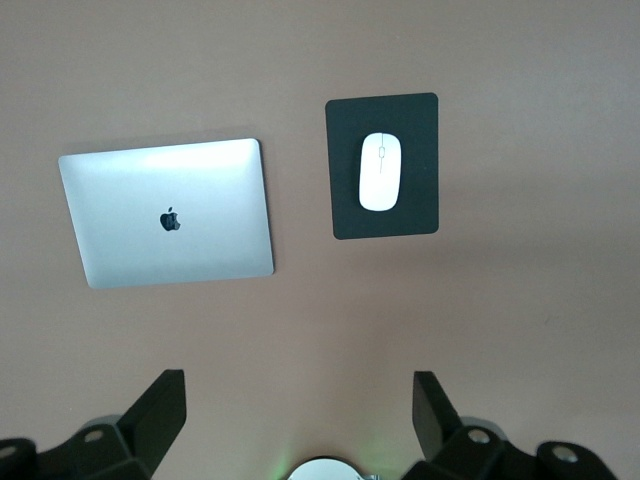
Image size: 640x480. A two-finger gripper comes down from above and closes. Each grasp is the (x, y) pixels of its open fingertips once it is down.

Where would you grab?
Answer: [[352, 171], [403, 172]]

